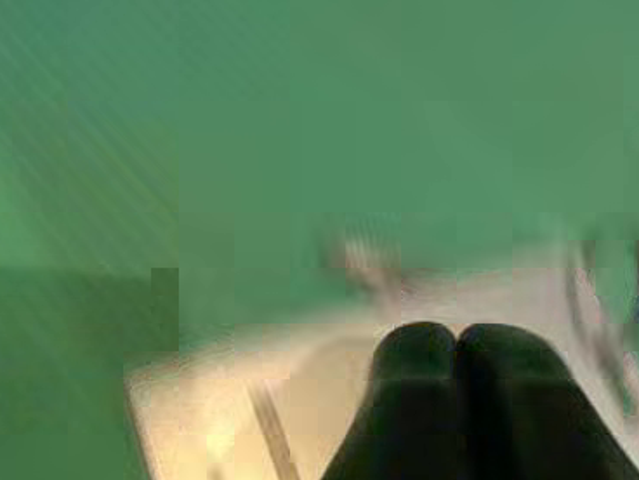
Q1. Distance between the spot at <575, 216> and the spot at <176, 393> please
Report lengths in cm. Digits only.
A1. 8.6

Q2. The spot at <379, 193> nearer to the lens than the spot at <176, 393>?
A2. No

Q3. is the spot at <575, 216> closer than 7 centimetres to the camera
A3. No

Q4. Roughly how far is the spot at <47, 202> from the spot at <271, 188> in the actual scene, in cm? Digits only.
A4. 3.8

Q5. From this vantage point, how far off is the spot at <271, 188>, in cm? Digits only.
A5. 13.3

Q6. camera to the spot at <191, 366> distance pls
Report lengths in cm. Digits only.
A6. 11.5

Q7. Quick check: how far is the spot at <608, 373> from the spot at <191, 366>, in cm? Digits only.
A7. 7.6

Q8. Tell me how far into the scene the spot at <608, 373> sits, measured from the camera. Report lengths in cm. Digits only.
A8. 12.7

